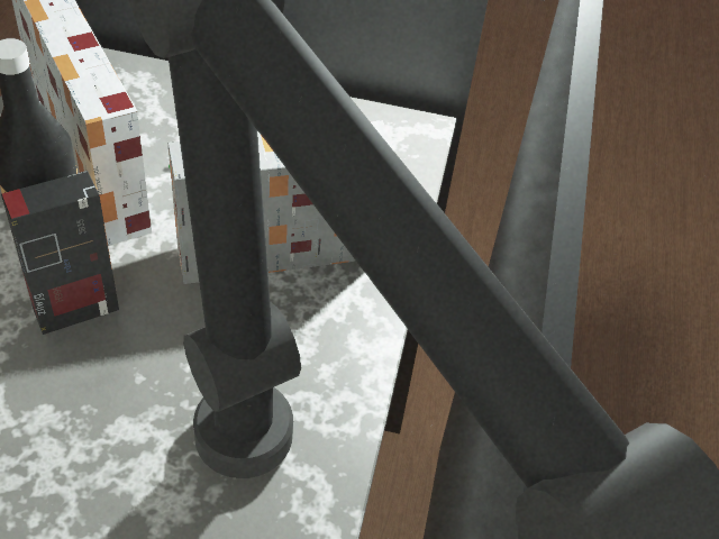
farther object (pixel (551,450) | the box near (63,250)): The box near (63,250)
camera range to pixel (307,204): 105 cm
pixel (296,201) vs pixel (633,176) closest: Pixel (296,201)
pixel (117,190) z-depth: 107 cm
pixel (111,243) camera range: 113 cm
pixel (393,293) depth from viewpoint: 54 cm
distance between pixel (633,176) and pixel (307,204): 167 cm
